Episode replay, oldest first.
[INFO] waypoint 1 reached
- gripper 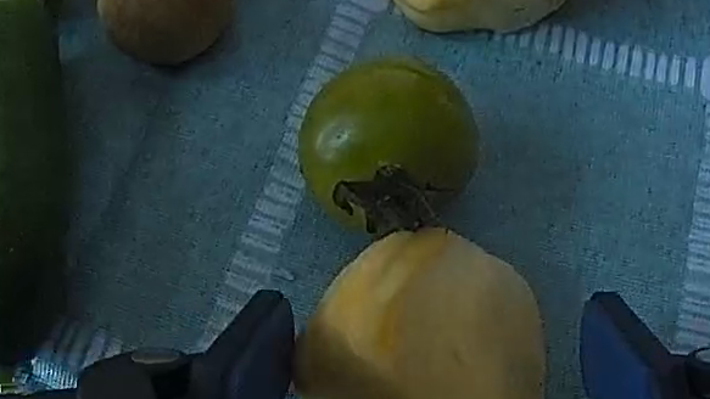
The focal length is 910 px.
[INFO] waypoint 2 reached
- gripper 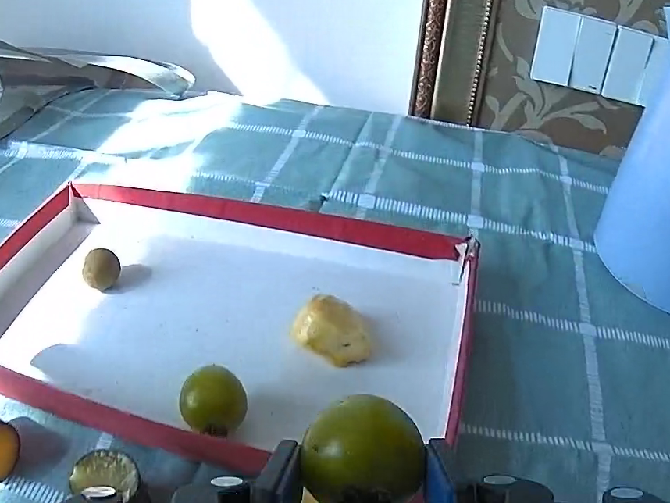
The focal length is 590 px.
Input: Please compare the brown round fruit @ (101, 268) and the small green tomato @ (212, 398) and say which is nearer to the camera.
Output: small green tomato
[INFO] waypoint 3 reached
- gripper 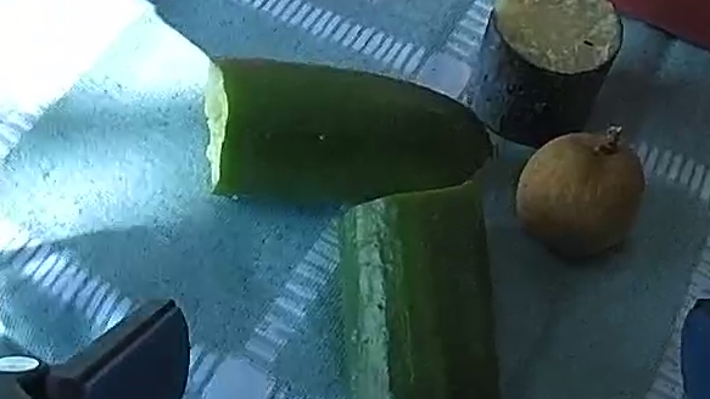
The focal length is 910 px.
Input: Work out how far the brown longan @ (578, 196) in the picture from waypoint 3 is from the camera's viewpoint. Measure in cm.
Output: 21.0
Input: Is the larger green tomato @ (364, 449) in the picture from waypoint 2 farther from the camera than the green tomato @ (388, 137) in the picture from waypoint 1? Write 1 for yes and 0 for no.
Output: 0
